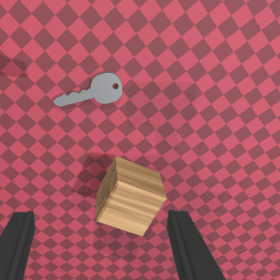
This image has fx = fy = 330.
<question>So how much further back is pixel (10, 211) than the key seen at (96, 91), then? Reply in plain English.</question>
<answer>About 4 centimeters.</answer>
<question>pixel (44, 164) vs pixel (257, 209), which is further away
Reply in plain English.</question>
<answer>Pixel (257, 209).</answer>
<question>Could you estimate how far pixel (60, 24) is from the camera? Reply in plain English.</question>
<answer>Somewhere near 19 centimeters.</answer>
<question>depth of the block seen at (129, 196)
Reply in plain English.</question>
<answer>21 centimeters, roughly.</answer>
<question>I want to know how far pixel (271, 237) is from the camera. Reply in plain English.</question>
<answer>Pixel (271, 237) sits about 28 centimeters away.</answer>
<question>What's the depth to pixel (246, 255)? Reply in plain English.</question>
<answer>It's 29 centimeters away.</answer>
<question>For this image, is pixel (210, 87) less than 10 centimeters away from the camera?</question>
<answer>no</answer>
